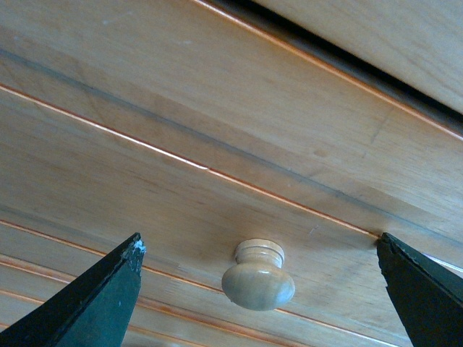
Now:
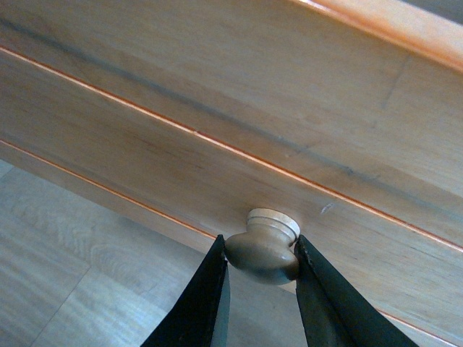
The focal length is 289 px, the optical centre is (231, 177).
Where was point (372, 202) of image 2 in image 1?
moved
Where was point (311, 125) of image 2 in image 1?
moved
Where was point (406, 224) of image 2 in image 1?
moved
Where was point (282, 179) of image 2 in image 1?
moved
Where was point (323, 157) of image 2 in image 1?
moved
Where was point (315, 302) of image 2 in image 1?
on the gripper
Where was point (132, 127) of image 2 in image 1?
moved
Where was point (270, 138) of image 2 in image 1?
moved
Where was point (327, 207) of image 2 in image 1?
moved
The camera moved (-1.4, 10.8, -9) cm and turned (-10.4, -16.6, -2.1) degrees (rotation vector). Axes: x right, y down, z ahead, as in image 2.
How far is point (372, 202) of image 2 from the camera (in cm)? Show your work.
Match in image 1: it moved, so can't triangulate
Depth ~ 7.4 cm
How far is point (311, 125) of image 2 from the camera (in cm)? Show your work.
Match in image 1: it moved, so can't triangulate
Depth ~ 6.3 cm
